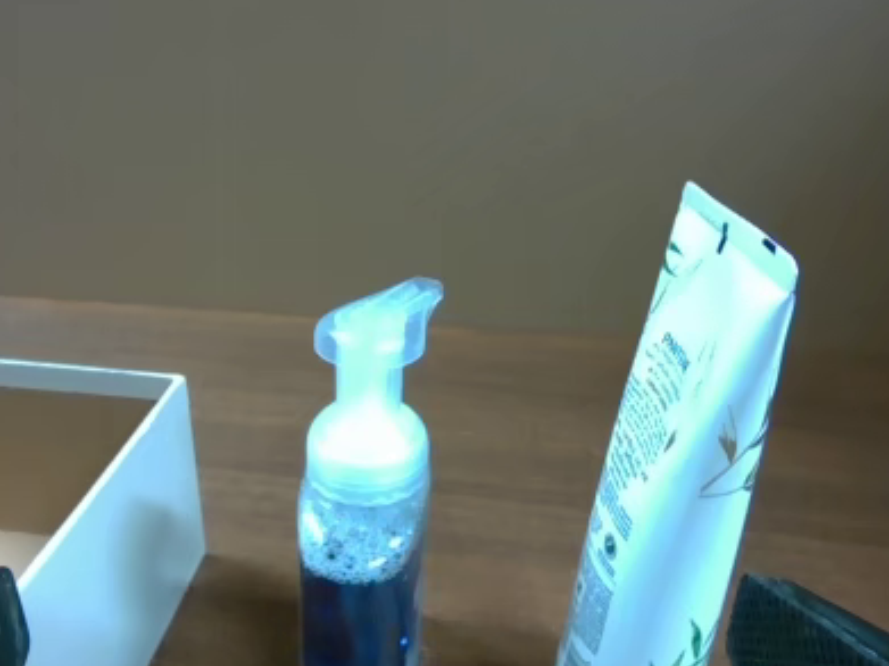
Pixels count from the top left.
Operator: Leave the rightmost of the two items and take the other. Which one gets taken, the bottle near [367, 473] or the white tube?
Robot: The bottle.
Operator: To make the white tube bump the bottle near [367, 473] by a sideways shove, should the shove go leftward or rightward, as the camera sees it?
Robot: Leftward.
